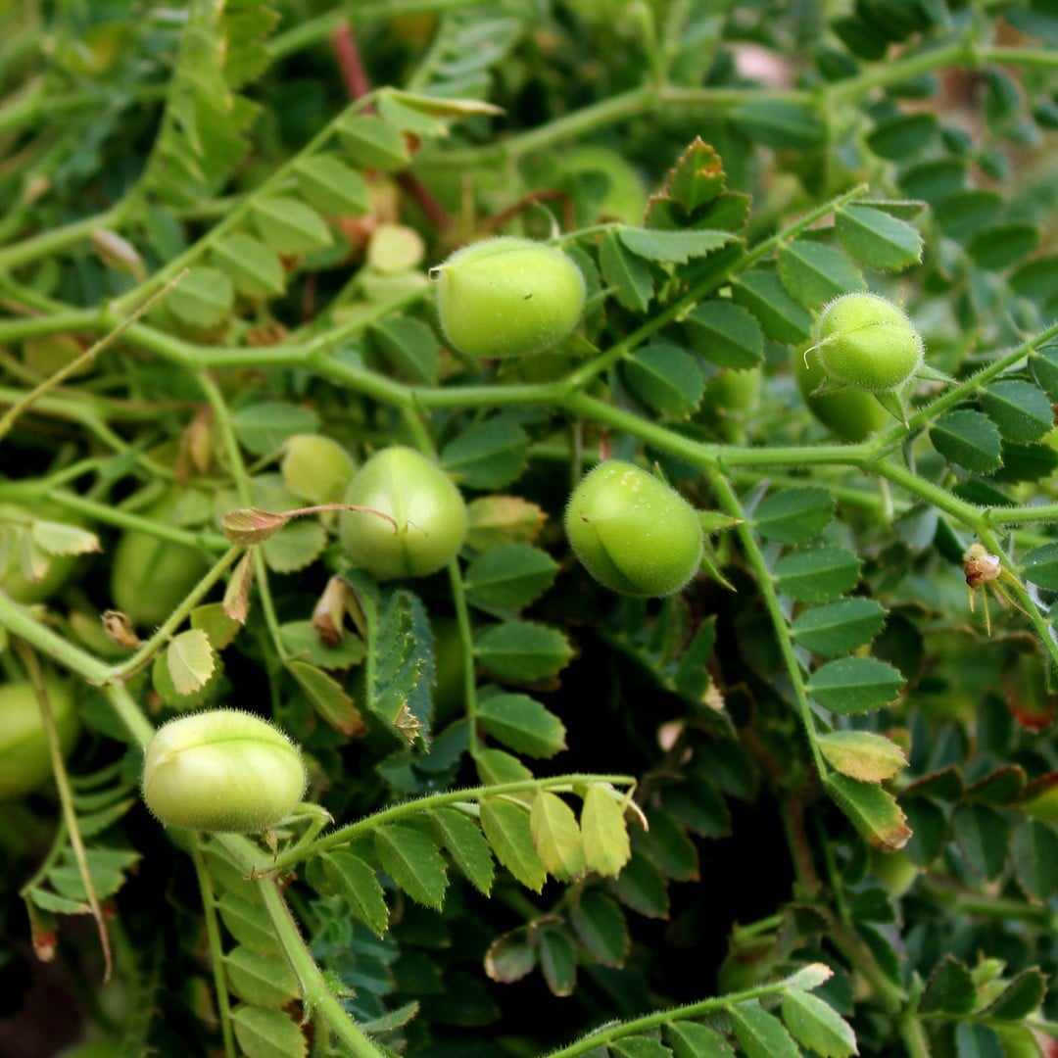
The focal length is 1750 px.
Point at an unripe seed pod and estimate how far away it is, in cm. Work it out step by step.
Pixel: (221, 772)
Edges: (143, 770), (304, 775)
Size in the image = √((304 - 143)² + (775 - 770)²) = 161 px
Actual size ≈ 2.1 cm
Distance from the camera = focal length · actual size / size in the image = 1750 · 2.1 / 161 = 22.8 cm
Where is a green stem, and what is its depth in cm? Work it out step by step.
Pixel: (428, 805)
Edges: (251, 869), (635, 780)
Size in the image = √((635 - 251)² + (869 - 780)²) = 394 px
Actual size ≈ 5.3 cm
Distance from the camera = focal length · actual size / size in the image = 1750 · 5.3 / 394 = 23.5 cm
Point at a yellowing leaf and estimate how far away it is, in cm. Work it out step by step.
Pixel: (862, 754)
Edges: (819, 744), (906, 765)
Size in the image = √((906 - 819)² + (765 - 744)²) = 89 px
Actual size ≈ 1.3 cm
Distance from the camera = focal length · actual size / size in the image = 1750 · 1.3 / 89 = 25.6 cm
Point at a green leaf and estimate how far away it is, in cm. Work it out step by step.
Pixel: (402, 665)
Edges: (397, 591), (408, 744)
Size in the image = √((408 - 397)² + (744 - 591)²) = 153 px
Actual size ≈ 2.2 cm
Distance from the camera = focal length · actual size / size in the image = 1750 · 2.2 / 153 = 25.2 cm
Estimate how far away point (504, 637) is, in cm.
27.0
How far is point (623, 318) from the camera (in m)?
0.268
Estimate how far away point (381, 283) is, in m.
0.315
